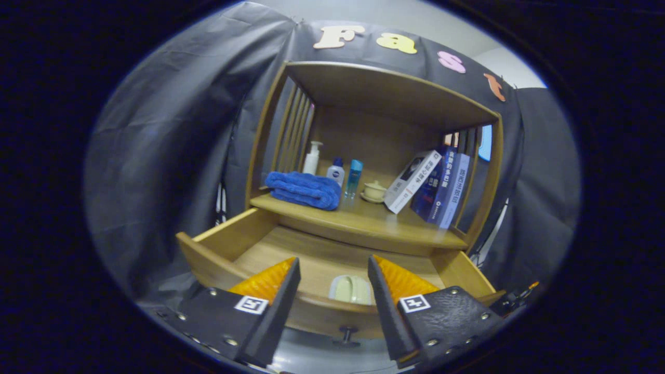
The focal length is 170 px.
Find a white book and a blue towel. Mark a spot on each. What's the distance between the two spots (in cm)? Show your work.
White book: at (414, 174), depth ≈ 47.8 cm
Blue towel: at (308, 190), depth ≈ 37.2 cm
Gap in the image plane ≈ 30.5 cm
Depth gap = 47.8 − 37.2 = 10.6 cm
Straight-line distance = √(gap in the image plane² + depth gap²) = √(30.5² + 10.6²) = 32.3 cm
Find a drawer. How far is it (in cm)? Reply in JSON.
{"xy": [245, 244], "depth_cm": 31.9}
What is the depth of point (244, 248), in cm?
31.6
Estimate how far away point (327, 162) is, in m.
0.653
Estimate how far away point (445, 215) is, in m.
0.422
